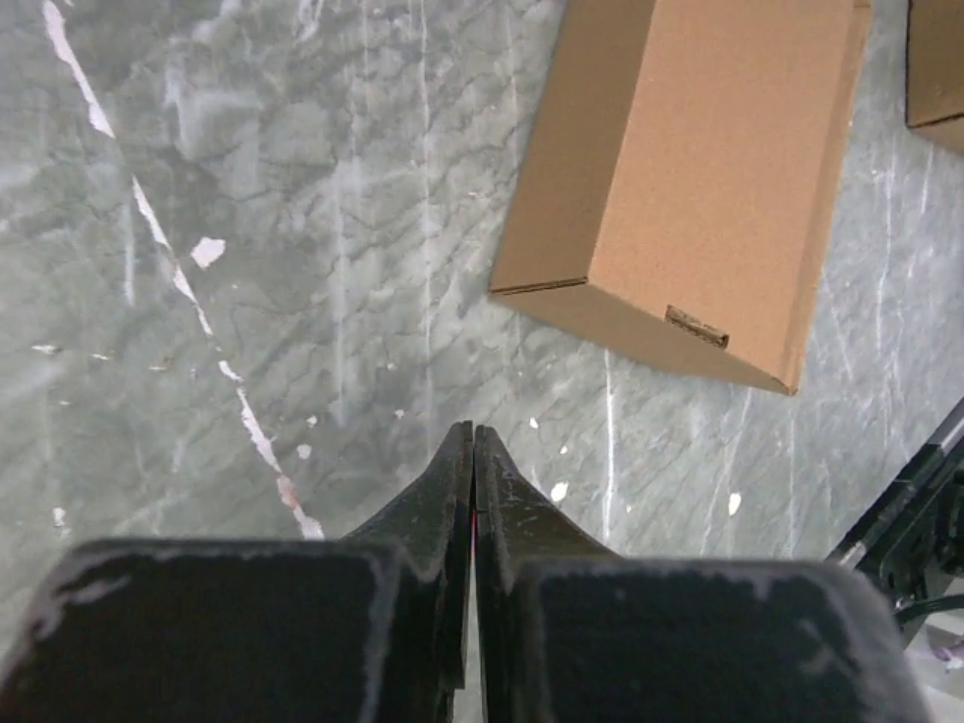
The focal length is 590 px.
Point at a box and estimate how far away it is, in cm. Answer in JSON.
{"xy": [668, 225], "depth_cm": 16.9}
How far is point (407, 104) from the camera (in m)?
0.182
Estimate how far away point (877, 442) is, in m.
0.345
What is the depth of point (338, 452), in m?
0.174
